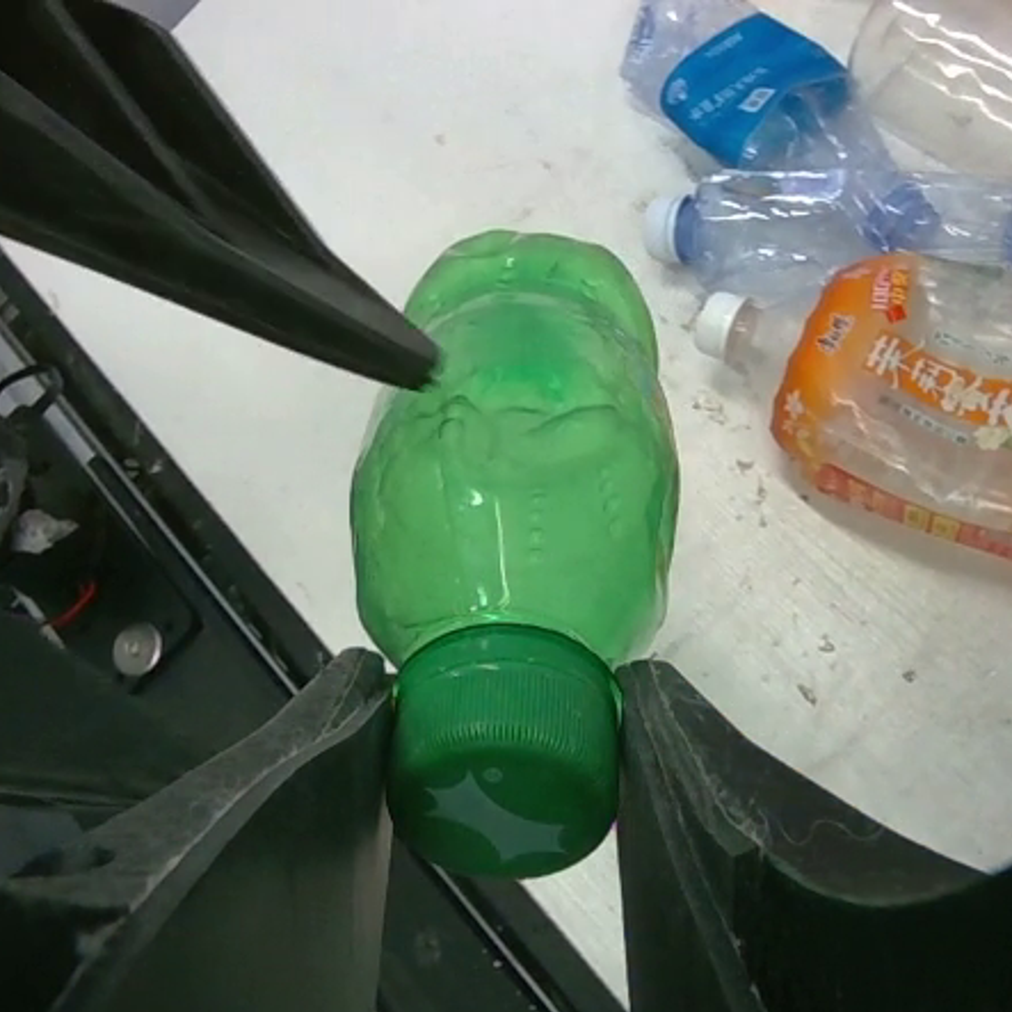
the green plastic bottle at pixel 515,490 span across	4.8 cm
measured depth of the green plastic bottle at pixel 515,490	14.5 cm
